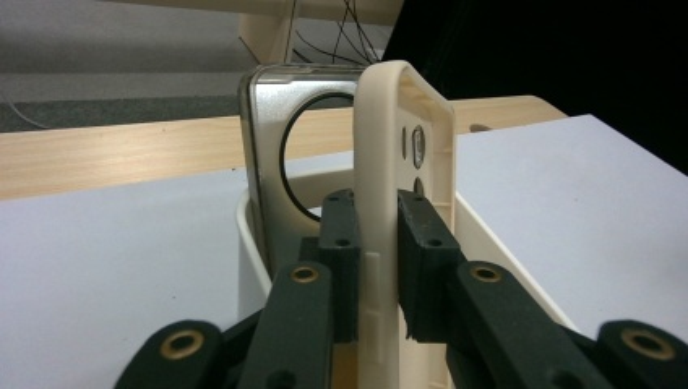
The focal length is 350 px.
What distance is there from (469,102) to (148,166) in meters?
0.448

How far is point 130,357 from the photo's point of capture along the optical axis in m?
0.165

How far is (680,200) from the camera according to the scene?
43.8 cm

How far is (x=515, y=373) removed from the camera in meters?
0.048

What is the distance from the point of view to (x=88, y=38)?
160.7cm

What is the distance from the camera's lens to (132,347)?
0.553ft

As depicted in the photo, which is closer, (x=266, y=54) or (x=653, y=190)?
(x=653, y=190)

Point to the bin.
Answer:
[247, 268]

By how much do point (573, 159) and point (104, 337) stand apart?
0.503 meters

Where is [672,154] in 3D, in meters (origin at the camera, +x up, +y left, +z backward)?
(0.107, -0.872, -0.927)

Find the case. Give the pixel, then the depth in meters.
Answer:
[382,146], 0.090 meters

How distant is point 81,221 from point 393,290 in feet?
0.678

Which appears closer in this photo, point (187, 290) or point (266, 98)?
point (266, 98)

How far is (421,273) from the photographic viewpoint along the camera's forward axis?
0.254 ft

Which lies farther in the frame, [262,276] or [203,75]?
[203,75]

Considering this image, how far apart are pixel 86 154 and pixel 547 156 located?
1.573 ft

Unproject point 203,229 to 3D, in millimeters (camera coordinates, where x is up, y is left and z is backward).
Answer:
(-22, 92, -230)

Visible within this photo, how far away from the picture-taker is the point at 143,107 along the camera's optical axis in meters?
1.361

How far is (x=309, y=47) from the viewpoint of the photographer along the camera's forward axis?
2026 millimetres
